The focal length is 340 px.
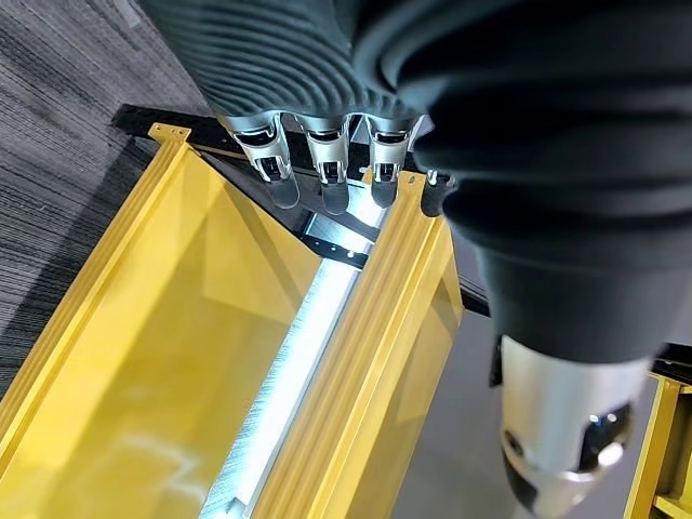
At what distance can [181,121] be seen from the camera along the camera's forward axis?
41.2 centimetres

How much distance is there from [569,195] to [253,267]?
545mm

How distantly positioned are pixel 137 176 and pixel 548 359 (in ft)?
2.082

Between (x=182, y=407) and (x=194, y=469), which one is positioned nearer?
(x=182, y=407)

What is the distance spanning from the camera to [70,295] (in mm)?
354

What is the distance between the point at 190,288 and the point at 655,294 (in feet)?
1.563

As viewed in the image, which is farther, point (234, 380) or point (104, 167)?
point (234, 380)

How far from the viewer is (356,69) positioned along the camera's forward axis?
67 millimetres

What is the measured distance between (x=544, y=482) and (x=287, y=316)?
65.7 centimetres

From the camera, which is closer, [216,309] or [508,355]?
[508,355]

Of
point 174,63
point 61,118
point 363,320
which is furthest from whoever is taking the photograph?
point 174,63

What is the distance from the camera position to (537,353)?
2.42 inches

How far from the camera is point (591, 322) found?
0.177 ft

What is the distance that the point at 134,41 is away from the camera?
48.9cm

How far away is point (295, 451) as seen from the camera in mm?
202

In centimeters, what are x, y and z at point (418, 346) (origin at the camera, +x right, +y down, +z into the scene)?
(5.8, 6.0, 30.0)

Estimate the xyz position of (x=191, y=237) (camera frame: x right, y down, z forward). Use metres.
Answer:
(-0.205, -0.053, 0.430)

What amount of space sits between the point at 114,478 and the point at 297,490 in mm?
370

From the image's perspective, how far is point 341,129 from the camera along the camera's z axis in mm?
140

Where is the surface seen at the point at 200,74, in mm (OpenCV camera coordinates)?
(-38, -50, 84)

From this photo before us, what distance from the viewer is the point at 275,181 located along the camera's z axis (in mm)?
163

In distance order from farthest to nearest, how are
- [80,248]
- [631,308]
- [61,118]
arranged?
[80,248] > [61,118] > [631,308]

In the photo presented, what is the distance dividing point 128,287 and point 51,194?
0.674ft
